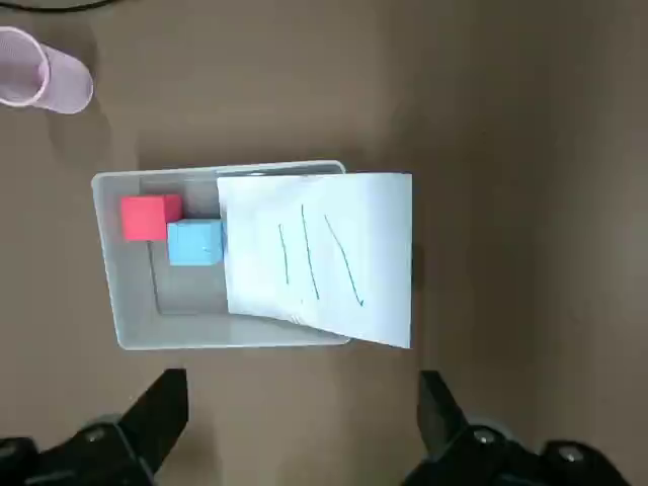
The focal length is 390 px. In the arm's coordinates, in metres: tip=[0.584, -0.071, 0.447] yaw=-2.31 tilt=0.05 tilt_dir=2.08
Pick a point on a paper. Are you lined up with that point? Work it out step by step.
Paper: pixel (303, 254)
Going straight down, the gripper lands at: (328, 240)
Offset right in the picture ≈ -0.036 m
Offset up in the picture ≈ -0.025 m
Picture right, in the arm's axes = (cos(yaw), sin(yaw)) = (cos(-2.31), sin(-2.31)) = (-0.674, -0.739)
Picture up, in the arm's axes = (-sin(yaw), cos(yaw)) = (0.739, -0.674)
Move = offset right × picture right + offset up × picture up = -0.036 × (-0.674, -0.739) + (-0.025) × (0.739, -0.674) = (0.006, 0.043) m
Target = tip + move = (0.584, -0.071) + (0.006, 0.043) = (0.590, -0.028) m
Length of the move = √(0.006² + 0.043²) = 0.043 m
Lined up (within 0.02 m)? 0.043 ≥ 0.02, so no
